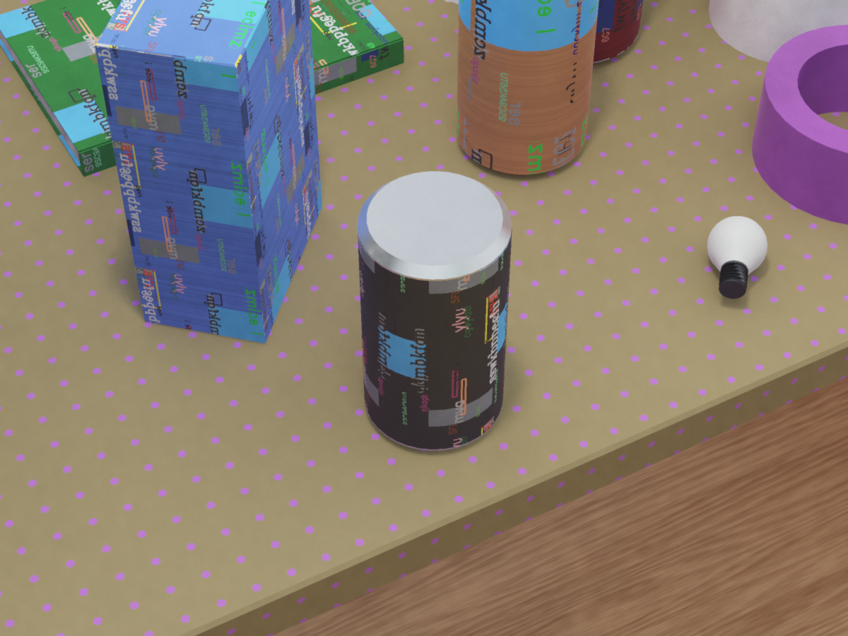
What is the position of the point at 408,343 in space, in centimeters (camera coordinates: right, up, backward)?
(-0.7, -1.1, -72.0)

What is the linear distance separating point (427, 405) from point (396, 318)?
0.055 meters

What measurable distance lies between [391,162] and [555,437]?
209 mm

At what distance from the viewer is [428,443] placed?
76.8 cm

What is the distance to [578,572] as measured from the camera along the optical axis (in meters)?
1.572

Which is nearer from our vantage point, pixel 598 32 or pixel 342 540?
pixel 342 540

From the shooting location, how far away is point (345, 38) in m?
0.959

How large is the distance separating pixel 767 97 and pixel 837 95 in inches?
2.92

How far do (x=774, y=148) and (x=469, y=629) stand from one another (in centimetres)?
76.2

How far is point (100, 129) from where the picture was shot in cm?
90.5

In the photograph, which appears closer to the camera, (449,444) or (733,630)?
(449,444)

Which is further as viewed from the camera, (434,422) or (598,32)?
(598,32)

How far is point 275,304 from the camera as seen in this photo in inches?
32.63

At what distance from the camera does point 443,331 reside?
712 mm

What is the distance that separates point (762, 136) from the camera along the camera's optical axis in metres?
0.893

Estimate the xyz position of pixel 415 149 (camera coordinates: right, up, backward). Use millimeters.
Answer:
(-4, 93, -921)

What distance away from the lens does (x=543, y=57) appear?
2.758 ft

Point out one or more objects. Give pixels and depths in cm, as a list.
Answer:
- bulb (736,253): 83.2 cm
- can (434,308): 70.1 cm
